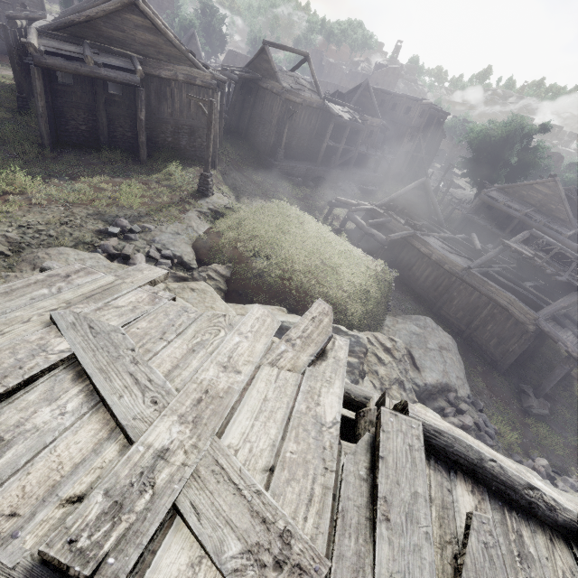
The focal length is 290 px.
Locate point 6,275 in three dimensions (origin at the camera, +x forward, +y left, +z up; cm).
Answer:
(855, 835, 41)

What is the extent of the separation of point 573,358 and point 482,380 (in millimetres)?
4176

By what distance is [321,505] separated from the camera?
2119 mm

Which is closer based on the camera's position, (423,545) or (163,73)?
(423,545)

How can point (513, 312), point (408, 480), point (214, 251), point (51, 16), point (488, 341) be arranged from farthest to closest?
1. point (51, 16)
2. point (488, 341)
3. point (513, 312)
4. point (214, 251)
5. point (408, 480)

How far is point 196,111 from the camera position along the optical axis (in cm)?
1962

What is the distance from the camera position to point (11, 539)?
5.04 feet

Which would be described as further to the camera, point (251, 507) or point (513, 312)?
point (513, 312)

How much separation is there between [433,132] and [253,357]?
51.2 meters

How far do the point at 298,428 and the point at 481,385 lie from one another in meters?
17.0

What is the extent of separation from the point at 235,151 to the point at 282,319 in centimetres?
2272

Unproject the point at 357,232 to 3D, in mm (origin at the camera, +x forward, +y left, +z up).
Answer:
(25516, -6020, 4984)

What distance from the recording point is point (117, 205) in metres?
13.3

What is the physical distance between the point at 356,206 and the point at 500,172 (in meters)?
28.5

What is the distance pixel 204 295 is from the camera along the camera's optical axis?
10.7 metres

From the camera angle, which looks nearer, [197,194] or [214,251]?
[214,251]

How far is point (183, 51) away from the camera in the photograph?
57.2 feet

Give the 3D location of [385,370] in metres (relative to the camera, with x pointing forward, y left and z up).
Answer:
(11.48, -3.82, -3.25)

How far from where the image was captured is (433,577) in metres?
1.81

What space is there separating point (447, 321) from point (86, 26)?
88.4 feet

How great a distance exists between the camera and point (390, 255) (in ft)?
74.8

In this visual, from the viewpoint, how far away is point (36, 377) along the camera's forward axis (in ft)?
7.72

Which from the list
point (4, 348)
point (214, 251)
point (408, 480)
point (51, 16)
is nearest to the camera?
point (408, 480)
